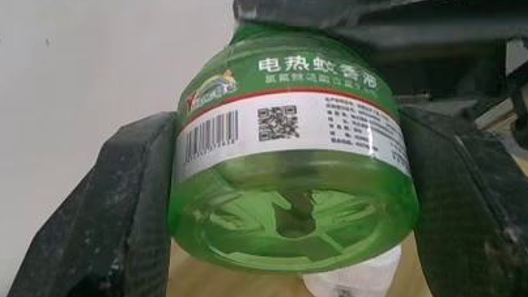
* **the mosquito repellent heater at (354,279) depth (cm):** 32.4
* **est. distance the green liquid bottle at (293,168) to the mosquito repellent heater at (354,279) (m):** 0.280
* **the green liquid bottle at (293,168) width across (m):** 0.041
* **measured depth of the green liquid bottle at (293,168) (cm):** 7.4
